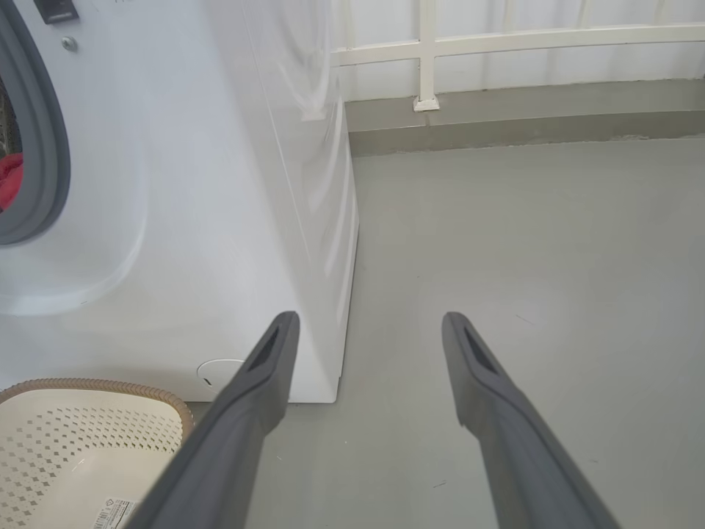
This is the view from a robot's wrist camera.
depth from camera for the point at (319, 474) Approximately 432 mm.
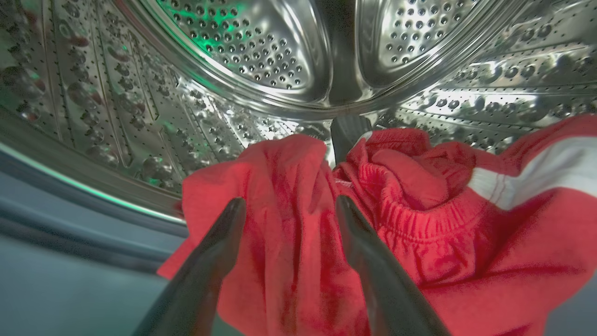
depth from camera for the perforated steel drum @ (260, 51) Approximately 340 mm.
